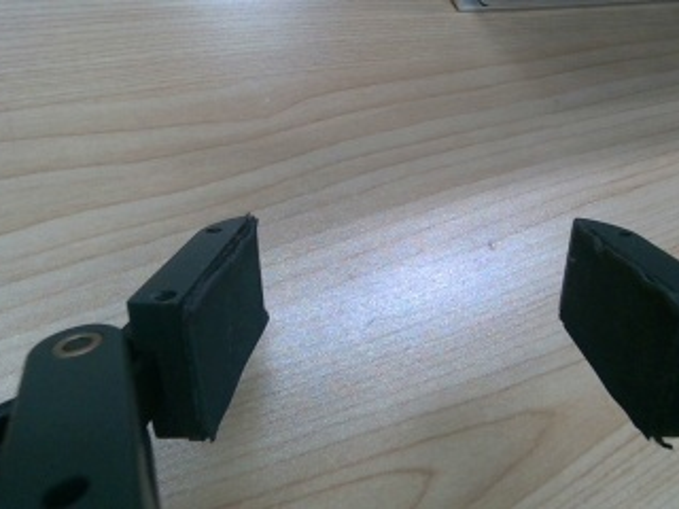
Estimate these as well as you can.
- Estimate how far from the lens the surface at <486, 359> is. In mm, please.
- About 131 mm.
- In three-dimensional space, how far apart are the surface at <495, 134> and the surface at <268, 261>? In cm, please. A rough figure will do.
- Looks like 10 cm.
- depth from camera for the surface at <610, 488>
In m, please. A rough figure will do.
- Close to 0.12 m.
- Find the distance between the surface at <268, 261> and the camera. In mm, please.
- Roughly 136 mm from the viewpoint.
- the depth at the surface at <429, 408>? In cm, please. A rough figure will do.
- Roughly 12 cm.
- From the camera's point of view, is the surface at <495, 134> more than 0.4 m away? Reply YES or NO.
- NO
